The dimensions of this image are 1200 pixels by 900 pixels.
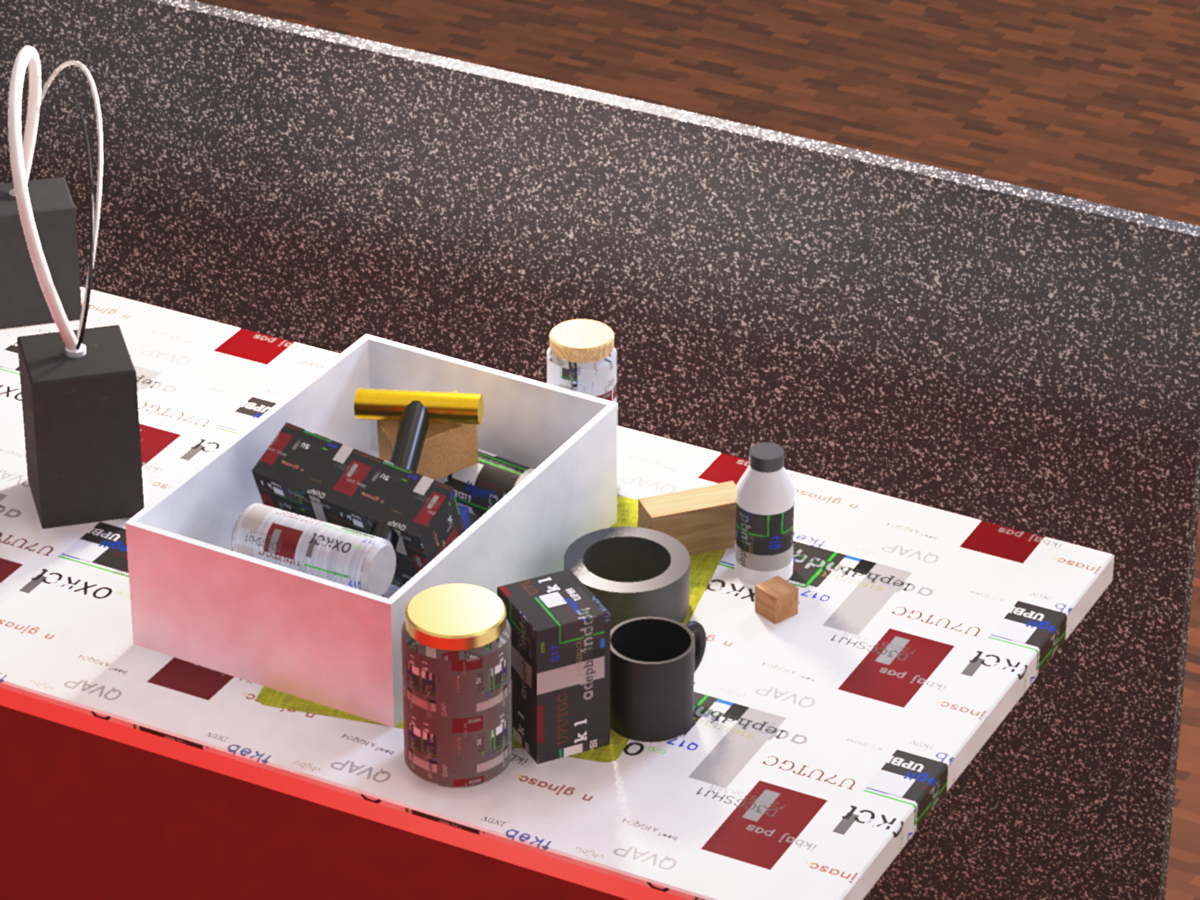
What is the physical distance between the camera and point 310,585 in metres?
3.396

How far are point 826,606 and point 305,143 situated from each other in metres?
0.842

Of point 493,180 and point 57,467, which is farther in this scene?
point 493,180

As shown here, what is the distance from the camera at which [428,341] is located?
415.4 centimetres

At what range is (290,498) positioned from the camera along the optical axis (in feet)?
11.686

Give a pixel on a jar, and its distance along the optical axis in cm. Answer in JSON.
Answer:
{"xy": [456, 685], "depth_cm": 329.0}

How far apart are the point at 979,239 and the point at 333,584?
2.492ft

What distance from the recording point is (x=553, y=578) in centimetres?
338.0

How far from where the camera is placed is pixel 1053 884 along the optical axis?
4.093 metres

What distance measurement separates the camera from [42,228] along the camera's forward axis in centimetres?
397.3

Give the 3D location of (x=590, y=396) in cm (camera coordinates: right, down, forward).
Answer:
(-0.8, -4.7, 365.9)

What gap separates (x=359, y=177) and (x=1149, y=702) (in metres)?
0.927

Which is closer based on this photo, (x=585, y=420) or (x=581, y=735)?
(x=581, y=735)

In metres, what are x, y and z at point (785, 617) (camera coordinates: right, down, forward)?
(0.159, 0.144, 3.566)

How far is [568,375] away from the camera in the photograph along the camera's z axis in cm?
369.0

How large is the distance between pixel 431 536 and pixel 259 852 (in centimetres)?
49.6

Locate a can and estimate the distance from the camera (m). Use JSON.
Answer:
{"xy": [315, 548], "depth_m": 3.435}

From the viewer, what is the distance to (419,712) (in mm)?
3316

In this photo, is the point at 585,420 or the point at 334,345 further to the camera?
the point at 334,345
